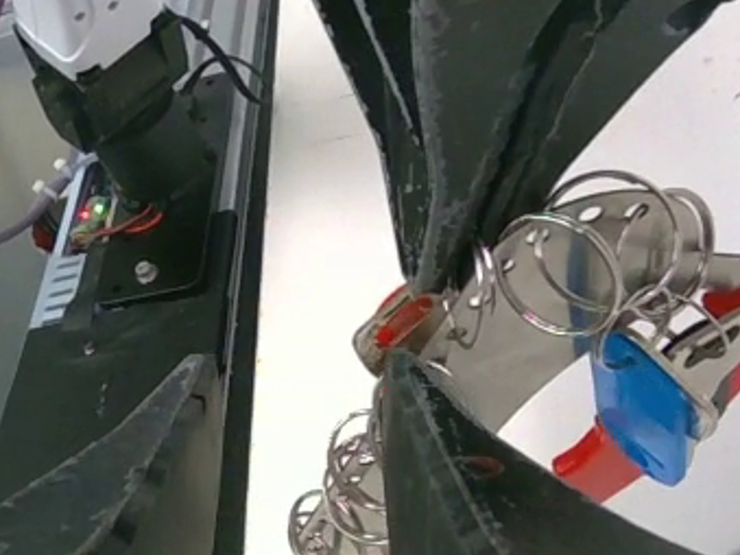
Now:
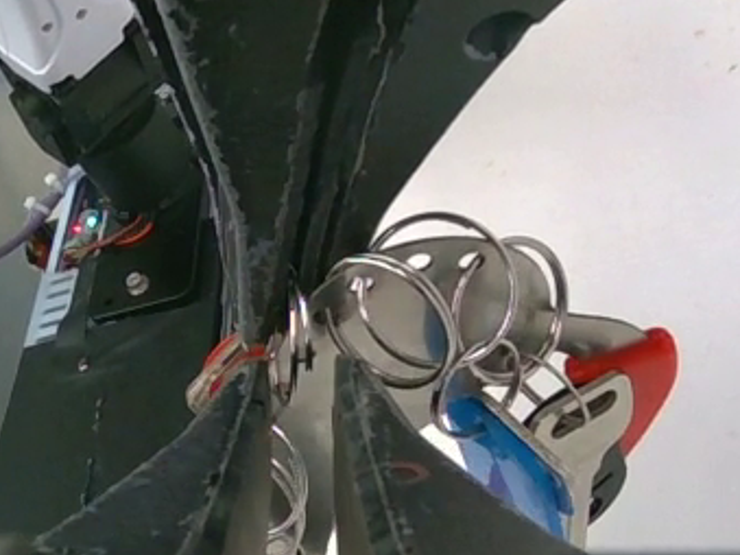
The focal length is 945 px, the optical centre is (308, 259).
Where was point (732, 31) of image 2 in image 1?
[739, 60]
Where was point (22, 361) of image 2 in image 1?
[28, 342]
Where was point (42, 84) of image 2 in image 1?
[69, 71]
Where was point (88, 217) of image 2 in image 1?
[96, 204]
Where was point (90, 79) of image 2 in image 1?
[115, 69]
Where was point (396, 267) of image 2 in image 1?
moved
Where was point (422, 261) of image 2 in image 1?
moved
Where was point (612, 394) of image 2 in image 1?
moved
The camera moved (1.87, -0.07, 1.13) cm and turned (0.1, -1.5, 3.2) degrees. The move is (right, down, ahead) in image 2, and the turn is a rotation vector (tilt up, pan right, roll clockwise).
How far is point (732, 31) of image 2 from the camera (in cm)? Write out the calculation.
Same point in image 1: (739, 60)
Lens distortion: small
With the camera's turn undone = (739, 60) rotated by (-0.1, 1.5, -3.2) degrees = (757, 35)
Disparity in x = 757 - 732 = 25 px
Pixels from centre = 757 - 308 = 449 px
Depth = (focal length * move right - pixels from centre * move ahead) / disparity = (945 * 1.87 - 449 * 1.13) / 25 = (1767.15 - 507.37) / 25 = 1259.78 / 25 = 50.4 cm
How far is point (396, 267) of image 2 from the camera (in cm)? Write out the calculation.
Same point in image 1: it moved, so can't triangulate
Estimated depth: about 14.7 cm
